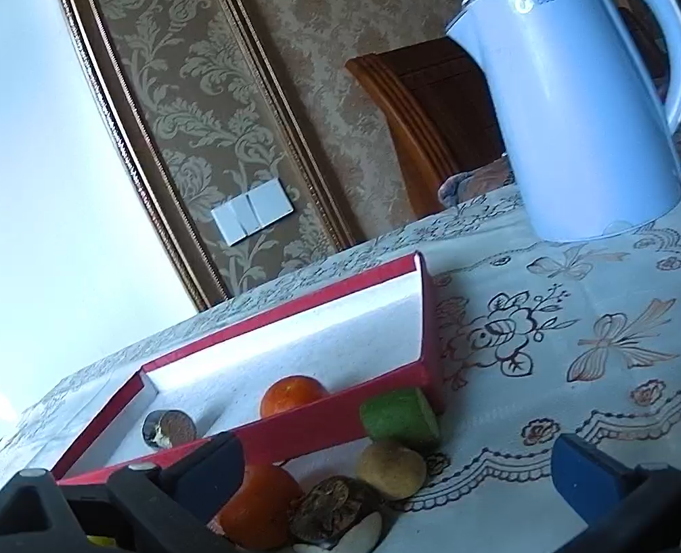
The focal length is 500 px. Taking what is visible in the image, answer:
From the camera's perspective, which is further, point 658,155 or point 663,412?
point 658,155

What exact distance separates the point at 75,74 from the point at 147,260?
18.28 inches

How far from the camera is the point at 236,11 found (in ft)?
3.63

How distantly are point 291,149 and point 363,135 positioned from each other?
246 millimetres

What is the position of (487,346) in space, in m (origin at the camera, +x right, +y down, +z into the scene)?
(0.090, 0.043, 0.299)

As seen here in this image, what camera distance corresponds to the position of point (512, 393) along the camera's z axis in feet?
0.80

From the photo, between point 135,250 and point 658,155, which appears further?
point 135,250

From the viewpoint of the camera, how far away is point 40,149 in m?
0.95

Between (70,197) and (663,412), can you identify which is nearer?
(663,412)

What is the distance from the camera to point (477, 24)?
0.38 meters

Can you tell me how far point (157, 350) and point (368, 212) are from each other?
2.509 feet

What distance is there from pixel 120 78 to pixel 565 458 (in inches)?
44.58

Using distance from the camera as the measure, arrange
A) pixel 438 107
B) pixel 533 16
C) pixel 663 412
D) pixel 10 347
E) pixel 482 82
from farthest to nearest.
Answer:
pixel 482 82
pixel 438 107
pixel 10 347
pixel 533 16
pixel 663 412

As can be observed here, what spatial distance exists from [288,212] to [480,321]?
0.88 metres

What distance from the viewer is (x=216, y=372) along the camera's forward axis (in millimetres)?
479

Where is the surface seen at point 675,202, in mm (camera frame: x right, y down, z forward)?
(283, -69, 359)

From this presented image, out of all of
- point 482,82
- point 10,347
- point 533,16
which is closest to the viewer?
point 533,16

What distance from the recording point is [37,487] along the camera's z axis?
0.07 meters

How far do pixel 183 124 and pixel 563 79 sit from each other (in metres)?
0.90

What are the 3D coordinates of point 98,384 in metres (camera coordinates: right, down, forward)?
(-0.375, 0.156, 0.699)

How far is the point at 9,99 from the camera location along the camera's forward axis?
910 mm

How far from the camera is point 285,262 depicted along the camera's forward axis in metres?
1.17

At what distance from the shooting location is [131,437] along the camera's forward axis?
42.9cm
